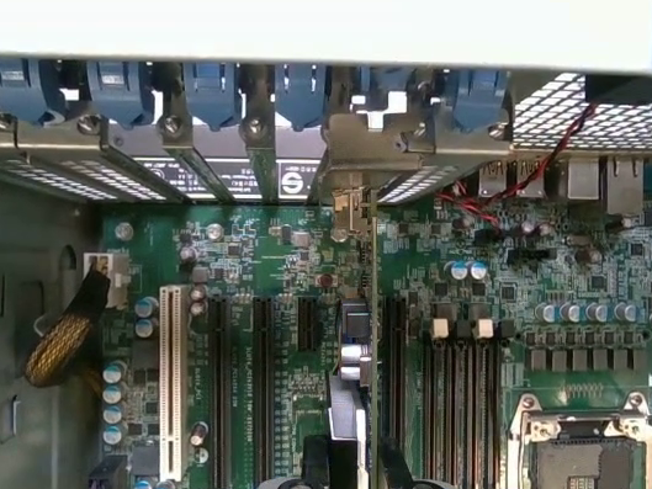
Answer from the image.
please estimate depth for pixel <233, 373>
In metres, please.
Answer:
0.223 metres
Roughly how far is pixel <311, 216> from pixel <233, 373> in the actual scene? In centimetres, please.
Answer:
8.3 centimetres
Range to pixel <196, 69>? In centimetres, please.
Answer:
10.3 centimetres
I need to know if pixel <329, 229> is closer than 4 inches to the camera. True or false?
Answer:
False
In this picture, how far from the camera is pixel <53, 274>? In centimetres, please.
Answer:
19.1 centimetres
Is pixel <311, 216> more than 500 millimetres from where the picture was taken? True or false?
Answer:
False
